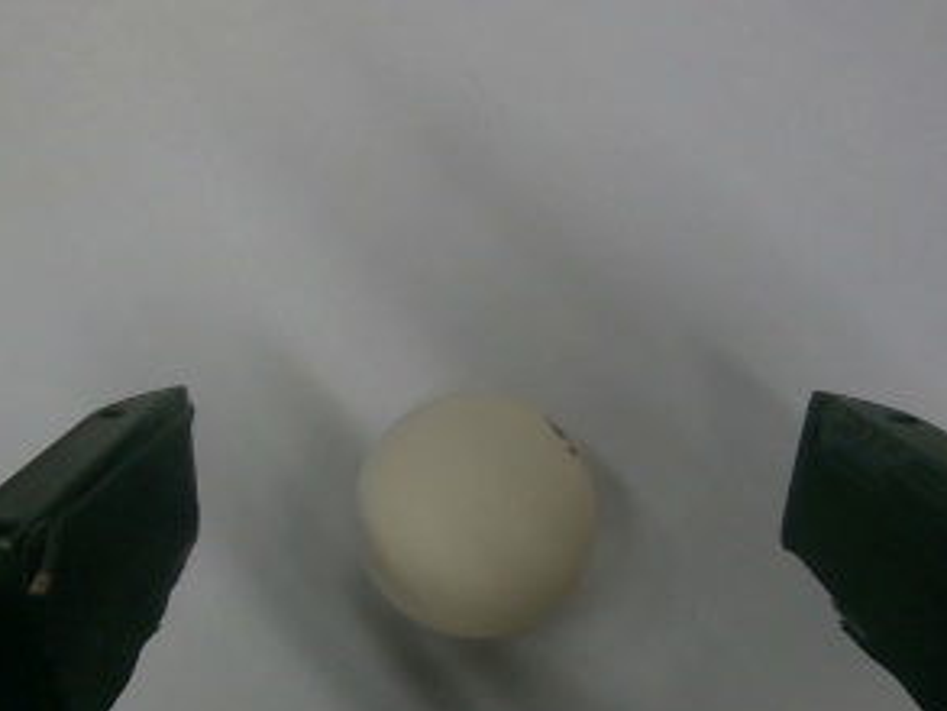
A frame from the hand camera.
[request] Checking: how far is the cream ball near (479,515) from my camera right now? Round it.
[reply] about 11 centimetres
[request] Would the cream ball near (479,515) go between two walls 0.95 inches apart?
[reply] no
